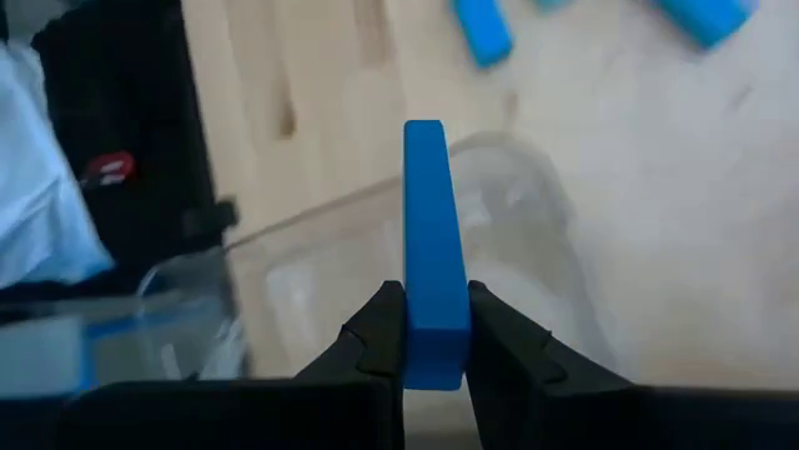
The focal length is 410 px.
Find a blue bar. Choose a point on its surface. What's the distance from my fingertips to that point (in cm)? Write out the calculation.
Where the fingertips would meet: pixel (443, 296), depth ~ 10.9 cm
Blue bar: pixel (437, 294), depth ~ 9.4 cm
Forward = object depth - fingertip depth = 9.4 - 10.9 = -1.5 cm
Right of the fingertips ~ -0.3 cm
Down from the fingertips ~ -0.3 cm
Total distance = sqrt(forward**2 + right**2 + down**2) = sqrt((-1.5)**2 + (-0.3)**2 + (-0.3)**2) = 1.6 cm
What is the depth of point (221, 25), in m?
0.349
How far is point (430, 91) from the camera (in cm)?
29.3
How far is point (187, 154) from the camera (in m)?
0.367
